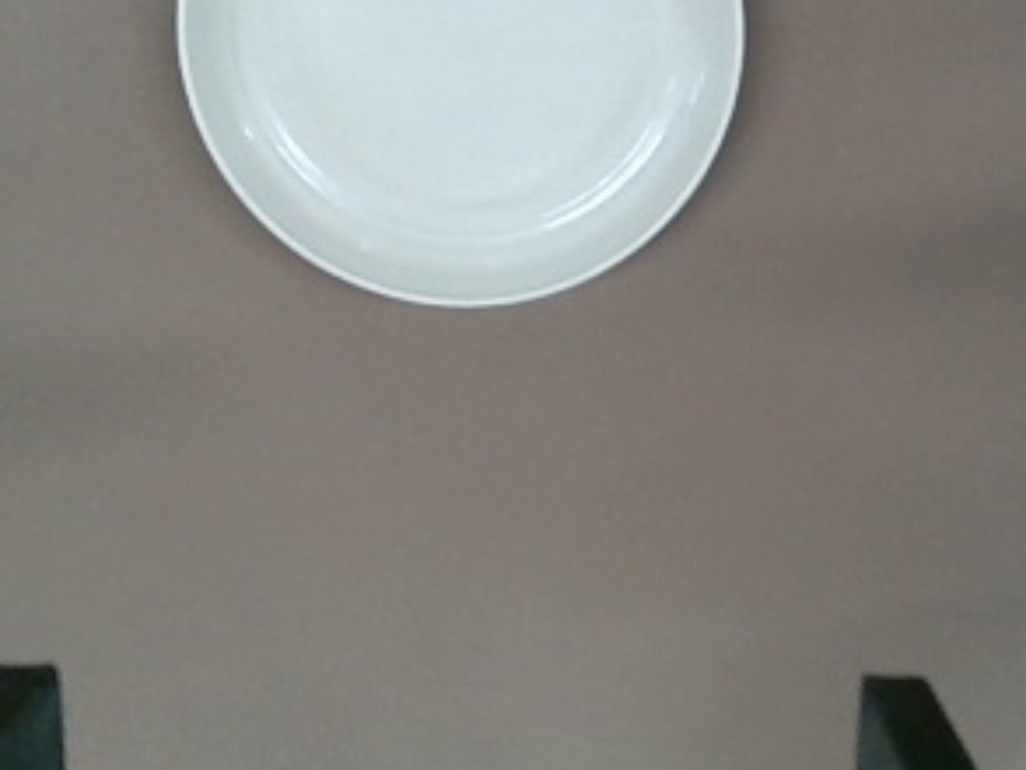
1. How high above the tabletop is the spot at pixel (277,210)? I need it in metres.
0.018 metres
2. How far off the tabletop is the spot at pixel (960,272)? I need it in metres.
0.000 metres
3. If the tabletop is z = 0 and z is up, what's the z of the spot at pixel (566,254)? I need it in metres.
0.015 metres
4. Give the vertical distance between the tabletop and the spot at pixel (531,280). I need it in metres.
0.017 metres
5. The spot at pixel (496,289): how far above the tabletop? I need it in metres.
0.018 metres
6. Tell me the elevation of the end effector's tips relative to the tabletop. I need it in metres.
0.357 metres
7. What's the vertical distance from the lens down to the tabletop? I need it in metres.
0.493 metres
